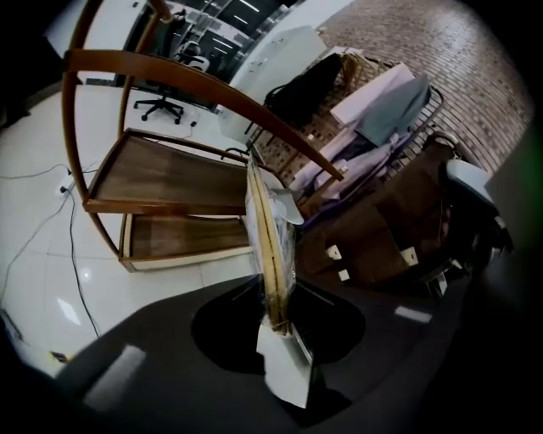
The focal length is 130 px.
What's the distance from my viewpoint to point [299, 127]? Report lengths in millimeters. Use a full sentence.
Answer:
From the lens, point [299, 127] is about 1152 mm away.
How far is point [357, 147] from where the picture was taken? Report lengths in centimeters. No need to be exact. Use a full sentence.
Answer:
From the viewpoint of this photo, point [357, 147] is 51 cm away.
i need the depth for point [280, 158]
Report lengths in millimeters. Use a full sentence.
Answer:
The range from the camera to point [280, 158] is 1341 mm.
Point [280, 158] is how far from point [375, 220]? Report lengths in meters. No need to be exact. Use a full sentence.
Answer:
The distance of point [375, 220] from point [280, 158] is about 1.21 m.
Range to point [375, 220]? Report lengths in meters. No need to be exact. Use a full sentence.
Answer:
From the lens, point [375, 220] is about 0.33 m away.
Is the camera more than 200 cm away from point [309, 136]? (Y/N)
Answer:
N.
